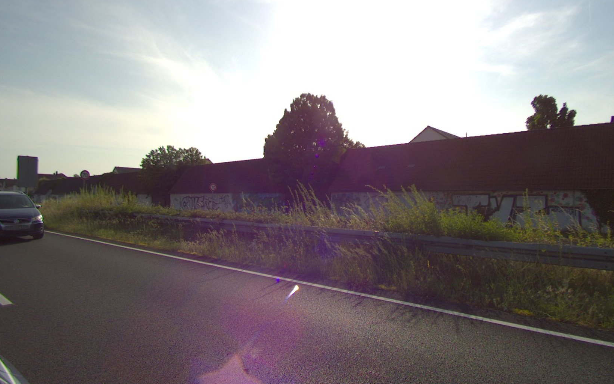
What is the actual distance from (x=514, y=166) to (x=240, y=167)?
31.1 metres

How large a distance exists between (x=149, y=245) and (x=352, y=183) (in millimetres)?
23304

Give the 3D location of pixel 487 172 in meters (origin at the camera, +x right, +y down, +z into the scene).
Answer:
(12.30, -1.26, 25.43)

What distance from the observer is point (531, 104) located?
34.3m

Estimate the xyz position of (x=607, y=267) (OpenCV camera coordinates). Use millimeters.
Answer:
(4179, 1020, 5229)

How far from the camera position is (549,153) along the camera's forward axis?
23.9 meters

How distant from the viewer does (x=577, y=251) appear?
17.8 feet

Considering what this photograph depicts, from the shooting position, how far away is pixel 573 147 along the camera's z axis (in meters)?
23.2

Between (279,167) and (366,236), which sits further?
(279,167)

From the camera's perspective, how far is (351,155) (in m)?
35.4

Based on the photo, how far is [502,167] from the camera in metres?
25.1

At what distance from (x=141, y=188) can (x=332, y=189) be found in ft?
137

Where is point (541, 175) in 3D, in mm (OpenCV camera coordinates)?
(14434, -985, 23099)

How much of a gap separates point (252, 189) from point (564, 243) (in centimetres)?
3712

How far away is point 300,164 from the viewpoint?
3252 cm

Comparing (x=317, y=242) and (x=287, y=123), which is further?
(x=287, y=123)

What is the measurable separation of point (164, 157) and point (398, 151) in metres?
37.2

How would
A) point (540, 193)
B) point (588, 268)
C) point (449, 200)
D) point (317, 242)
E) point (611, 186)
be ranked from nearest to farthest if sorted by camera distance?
point (588, 268), point (317, 242), point (611, 186), point (540, 193), point (449, 200)

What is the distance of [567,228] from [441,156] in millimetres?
9708

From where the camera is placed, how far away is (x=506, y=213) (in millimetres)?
24055

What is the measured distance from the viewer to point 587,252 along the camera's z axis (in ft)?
17.7

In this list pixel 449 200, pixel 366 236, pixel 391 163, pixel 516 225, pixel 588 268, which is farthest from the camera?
pixel 391 163
